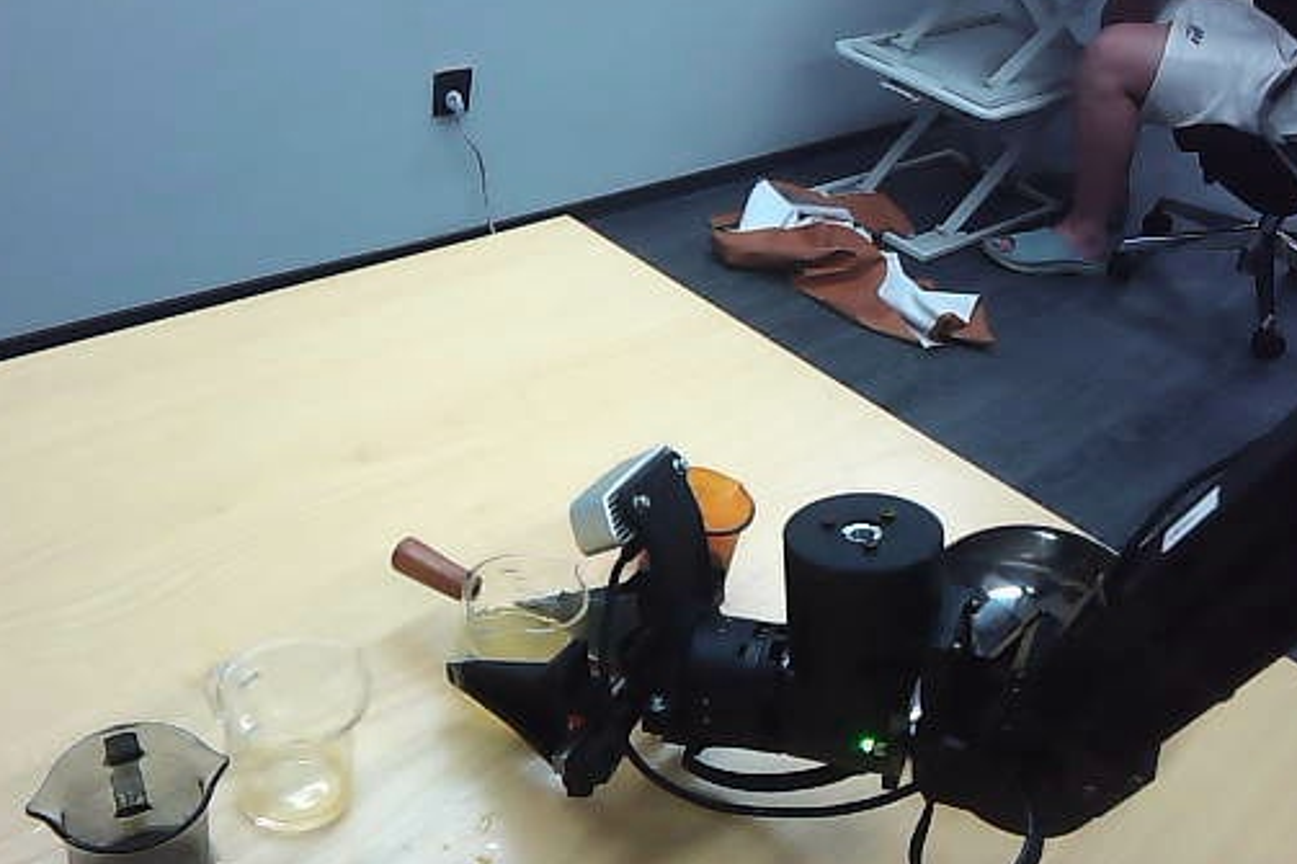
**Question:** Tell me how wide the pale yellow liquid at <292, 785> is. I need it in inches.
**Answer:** ~1.9 in.

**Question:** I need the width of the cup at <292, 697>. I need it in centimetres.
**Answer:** ~5.6 cm.

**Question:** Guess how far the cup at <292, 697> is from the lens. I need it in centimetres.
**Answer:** ~55.4 cm.

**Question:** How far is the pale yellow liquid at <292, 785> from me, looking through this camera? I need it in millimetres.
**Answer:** ~516 mm.

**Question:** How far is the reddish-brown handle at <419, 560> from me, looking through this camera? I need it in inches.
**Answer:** ~23.2 in.

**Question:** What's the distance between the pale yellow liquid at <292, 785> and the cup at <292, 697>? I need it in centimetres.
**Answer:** ~5.1 cm.

